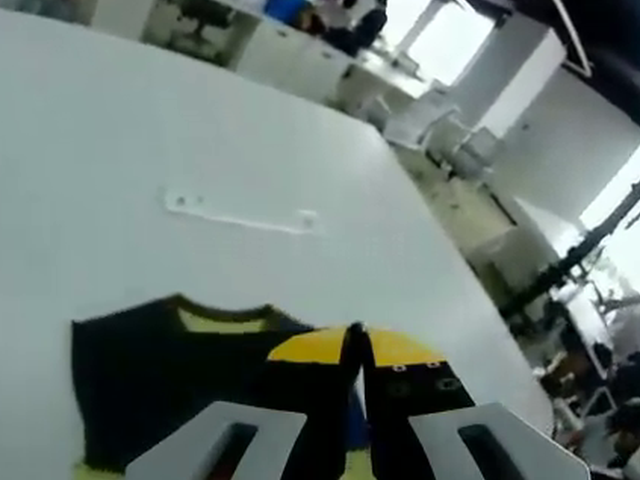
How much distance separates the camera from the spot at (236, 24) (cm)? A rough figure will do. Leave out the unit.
229
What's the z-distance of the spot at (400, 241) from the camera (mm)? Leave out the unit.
709
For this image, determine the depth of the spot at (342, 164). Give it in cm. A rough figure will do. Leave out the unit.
82
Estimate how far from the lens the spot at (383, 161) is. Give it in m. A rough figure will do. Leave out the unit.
0.99
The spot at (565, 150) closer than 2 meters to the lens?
no
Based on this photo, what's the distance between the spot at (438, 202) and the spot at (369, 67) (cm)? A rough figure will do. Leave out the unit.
159
